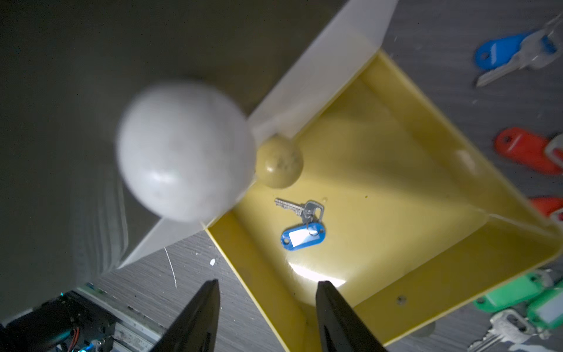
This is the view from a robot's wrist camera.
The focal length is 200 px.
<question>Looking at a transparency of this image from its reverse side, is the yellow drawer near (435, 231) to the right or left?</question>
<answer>left</answer>
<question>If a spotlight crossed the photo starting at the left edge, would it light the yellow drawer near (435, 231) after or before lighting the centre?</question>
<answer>after</answer>
